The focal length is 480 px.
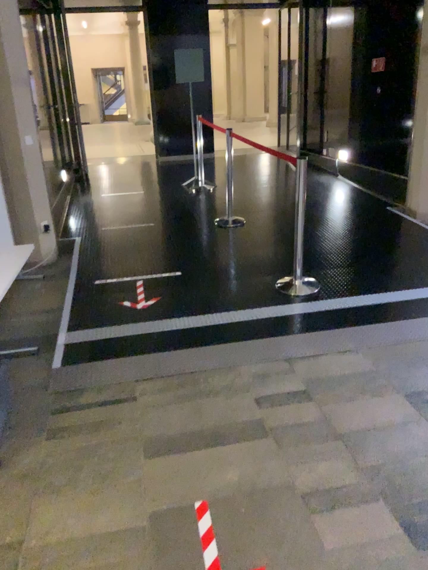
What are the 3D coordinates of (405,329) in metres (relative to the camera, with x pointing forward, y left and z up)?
(3.17, -1.28, -0.34)

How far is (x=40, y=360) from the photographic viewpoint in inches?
119

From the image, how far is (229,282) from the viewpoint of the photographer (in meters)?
3.91

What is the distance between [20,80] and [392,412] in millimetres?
4210

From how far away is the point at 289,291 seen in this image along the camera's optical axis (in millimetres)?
3709

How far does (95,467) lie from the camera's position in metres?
2.09

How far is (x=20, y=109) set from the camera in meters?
4.44

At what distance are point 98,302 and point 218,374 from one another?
1.32 metres

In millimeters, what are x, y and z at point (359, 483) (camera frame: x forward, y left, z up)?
(1944, -595, -835)

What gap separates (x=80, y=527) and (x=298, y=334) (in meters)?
1.85

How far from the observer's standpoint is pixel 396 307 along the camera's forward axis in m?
3.48

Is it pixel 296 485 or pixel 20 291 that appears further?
pixel 20 291

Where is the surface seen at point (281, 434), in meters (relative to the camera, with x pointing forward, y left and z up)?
(2.25, -0.32, -0.74)

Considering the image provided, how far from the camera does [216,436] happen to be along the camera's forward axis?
7.43 feet

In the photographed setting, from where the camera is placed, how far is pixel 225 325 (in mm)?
3268

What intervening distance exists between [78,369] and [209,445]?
1058mm

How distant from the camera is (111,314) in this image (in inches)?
137

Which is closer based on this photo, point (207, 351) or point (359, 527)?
point (359, 527)

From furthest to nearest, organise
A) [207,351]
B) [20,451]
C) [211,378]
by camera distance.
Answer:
[207,351] → [211,378] → [20,451]

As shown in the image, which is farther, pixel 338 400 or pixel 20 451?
pixel 338 400

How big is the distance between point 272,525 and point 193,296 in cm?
212

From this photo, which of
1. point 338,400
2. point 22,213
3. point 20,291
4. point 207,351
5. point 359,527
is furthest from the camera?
point 22,213

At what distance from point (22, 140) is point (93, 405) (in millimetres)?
3003
